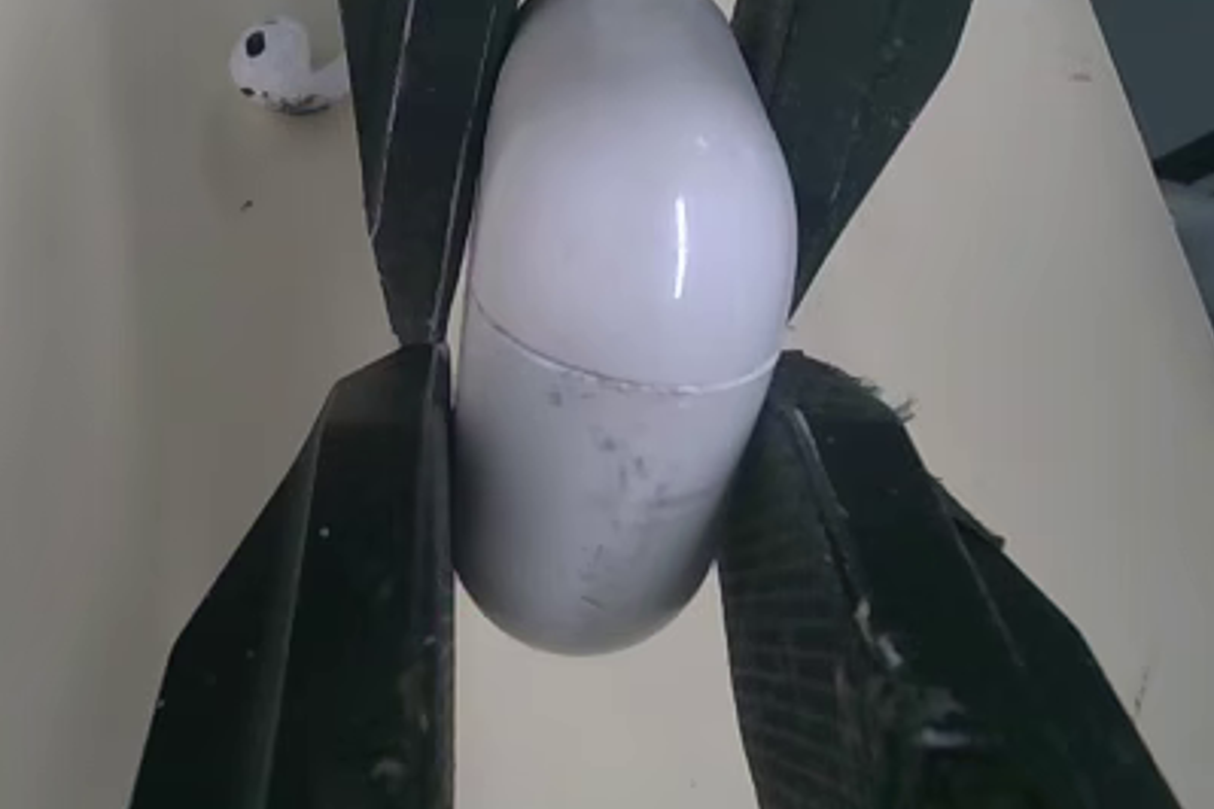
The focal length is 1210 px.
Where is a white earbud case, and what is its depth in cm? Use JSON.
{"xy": [619, 339], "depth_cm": 6.9}
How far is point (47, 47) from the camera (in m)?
0.217
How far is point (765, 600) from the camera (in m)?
0.074
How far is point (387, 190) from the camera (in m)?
0.093
